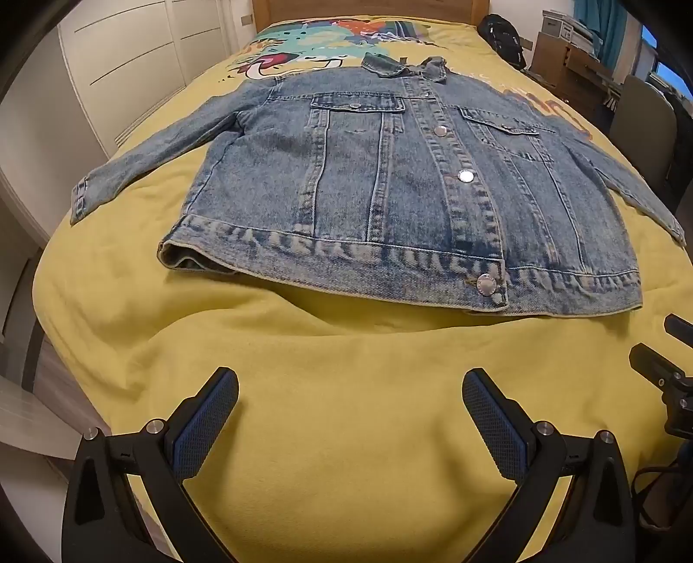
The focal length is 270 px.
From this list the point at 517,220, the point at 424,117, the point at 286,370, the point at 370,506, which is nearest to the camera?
the point at 370,506

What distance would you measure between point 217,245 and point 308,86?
0.354m

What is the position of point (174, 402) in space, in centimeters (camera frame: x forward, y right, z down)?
(14.3, -11.6, 7.3)

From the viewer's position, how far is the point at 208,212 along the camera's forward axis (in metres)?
0.208

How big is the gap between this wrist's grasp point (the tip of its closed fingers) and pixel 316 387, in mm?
38

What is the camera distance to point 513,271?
0.625 ft

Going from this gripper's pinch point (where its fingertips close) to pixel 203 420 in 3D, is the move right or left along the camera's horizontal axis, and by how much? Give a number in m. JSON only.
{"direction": "left", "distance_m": 0.052}

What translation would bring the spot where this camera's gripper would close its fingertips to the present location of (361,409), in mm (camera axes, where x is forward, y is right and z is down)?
(17, 9, 33)

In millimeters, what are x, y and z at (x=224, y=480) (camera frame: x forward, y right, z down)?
(115, -70, 108)

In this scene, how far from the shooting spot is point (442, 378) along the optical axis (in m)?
0.163

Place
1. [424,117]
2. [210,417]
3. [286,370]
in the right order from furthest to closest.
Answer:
[424,117], [286,370], [210,417]

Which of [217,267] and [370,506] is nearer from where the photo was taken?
[370,506]

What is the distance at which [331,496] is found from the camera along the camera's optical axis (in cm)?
11.4

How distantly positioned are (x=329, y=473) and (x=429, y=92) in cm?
49.1

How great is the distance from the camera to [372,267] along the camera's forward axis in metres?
0.191

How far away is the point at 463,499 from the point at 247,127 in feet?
1.388

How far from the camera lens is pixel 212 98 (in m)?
0.357

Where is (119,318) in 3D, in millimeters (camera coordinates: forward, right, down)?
(184, -212, 24)

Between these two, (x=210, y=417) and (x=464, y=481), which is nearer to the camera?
(x=210, y=417)

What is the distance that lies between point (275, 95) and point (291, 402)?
0.421 metres

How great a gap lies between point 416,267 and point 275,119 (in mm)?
270

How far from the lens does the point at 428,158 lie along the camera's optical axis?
0.243 meters

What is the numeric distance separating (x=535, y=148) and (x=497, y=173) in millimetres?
131

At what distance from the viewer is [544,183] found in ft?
0.753

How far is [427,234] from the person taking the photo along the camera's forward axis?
0.197 m

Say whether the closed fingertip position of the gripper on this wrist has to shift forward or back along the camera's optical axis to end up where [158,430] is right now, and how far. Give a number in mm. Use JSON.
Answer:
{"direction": "back", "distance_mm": 68}
